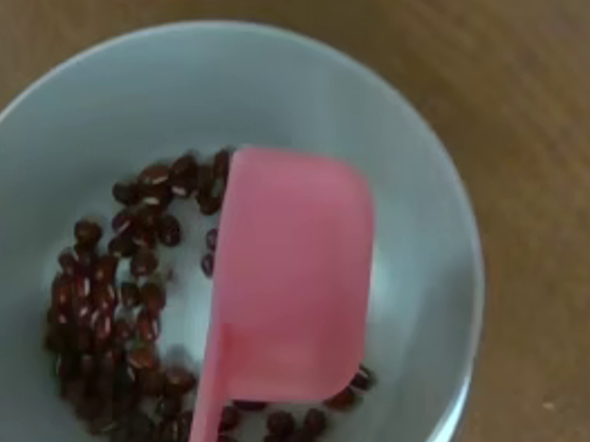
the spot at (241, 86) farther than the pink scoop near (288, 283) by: 67 millimeters
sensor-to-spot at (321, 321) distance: 120 millimeters
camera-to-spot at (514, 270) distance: 248 millimeters
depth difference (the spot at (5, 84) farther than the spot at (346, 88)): 85 millimeters
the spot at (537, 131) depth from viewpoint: 263 millimeters
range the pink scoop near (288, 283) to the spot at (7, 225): 89 millimeters
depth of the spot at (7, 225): 174 millimeters
